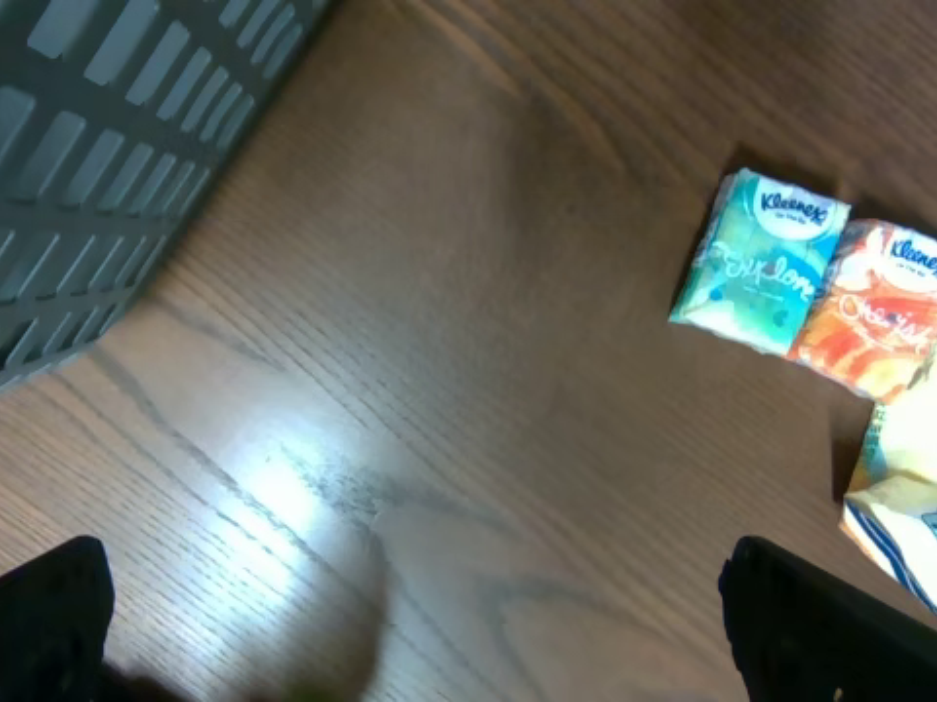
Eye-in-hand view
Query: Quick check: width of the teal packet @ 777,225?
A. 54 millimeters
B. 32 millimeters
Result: A
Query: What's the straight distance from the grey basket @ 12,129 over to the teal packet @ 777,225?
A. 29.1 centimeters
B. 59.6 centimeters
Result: A
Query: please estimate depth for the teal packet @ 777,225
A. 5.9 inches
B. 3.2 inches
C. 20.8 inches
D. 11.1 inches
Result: D
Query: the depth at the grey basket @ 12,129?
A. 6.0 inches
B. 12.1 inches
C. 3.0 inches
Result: A
